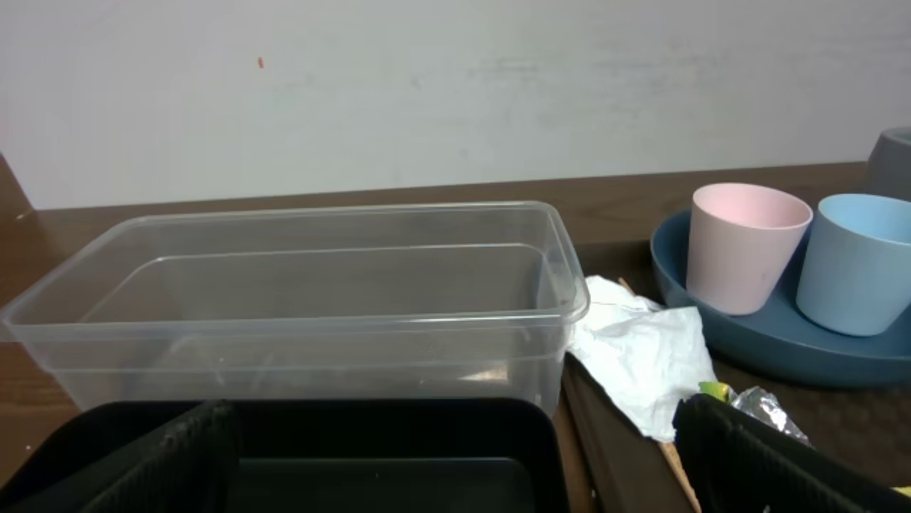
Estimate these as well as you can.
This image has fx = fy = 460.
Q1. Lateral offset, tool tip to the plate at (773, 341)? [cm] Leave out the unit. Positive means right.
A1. 19.2

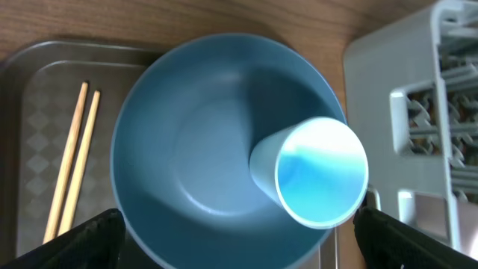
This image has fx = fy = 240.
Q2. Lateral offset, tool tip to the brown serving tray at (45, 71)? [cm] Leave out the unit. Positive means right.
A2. -16.1

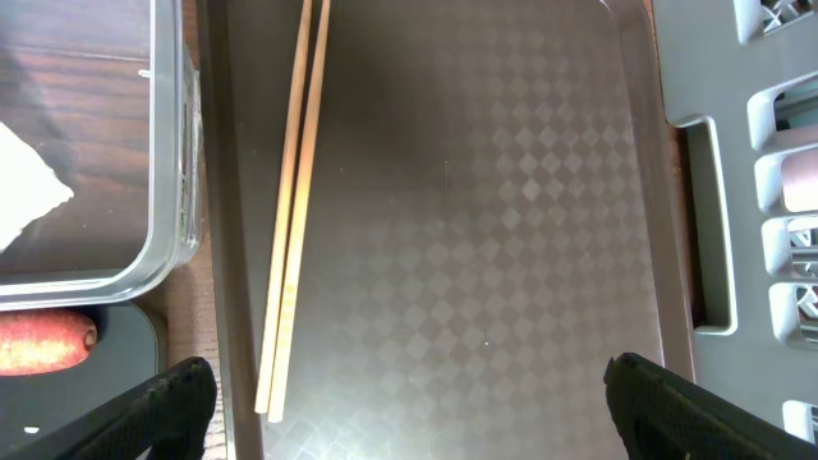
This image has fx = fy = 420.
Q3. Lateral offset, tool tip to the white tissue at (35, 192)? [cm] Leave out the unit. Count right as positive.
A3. -17.5

